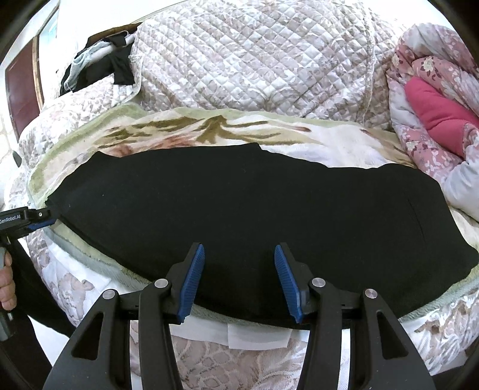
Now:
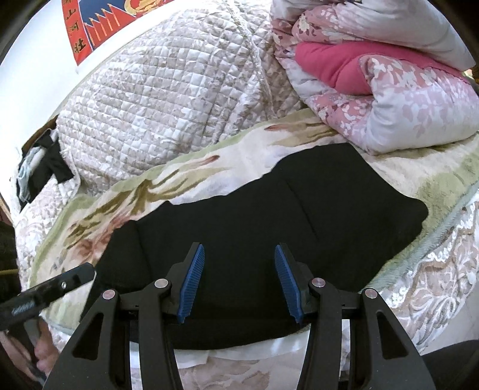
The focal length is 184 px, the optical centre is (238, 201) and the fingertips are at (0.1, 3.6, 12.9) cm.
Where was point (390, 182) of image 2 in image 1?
[459, 228]
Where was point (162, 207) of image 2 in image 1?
[247, 146]
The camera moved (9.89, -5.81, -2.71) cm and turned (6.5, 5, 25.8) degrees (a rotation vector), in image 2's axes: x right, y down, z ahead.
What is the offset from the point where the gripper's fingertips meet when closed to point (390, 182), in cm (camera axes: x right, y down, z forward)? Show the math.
Same point in image 1: (459, 228)
Lens distortion: too large to triangulate
Depth by eye ≈ 16.2 cm
Right of the camera ≈ 18.0 cm
Down from the camera ≈ -2.2 cm
Offset = (right, down, depth) - fingertips = (18.0, -2.2, 16.2) - (0.1, 3.6, 12.9) = (17.9, -5.8, 3.3) cm
Is that point where the fingertips would close? no
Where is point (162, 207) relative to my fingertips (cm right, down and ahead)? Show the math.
Same point in image 1: (247, 146)
Lens distortion: too large to triangulate
Depth by eye ≈ 30.4 cm
Right of the camera ≈ -13.3 cm
Down from the camera ≈ 1.0 cm
Offset = (right, down, depth) - fingertips = (-13.3, 1.0, 30.4) - (0.1, 3.6, 12.9) = (-13.4, -2.6, 17.5) cm
Is that point where the fingertips would close? no
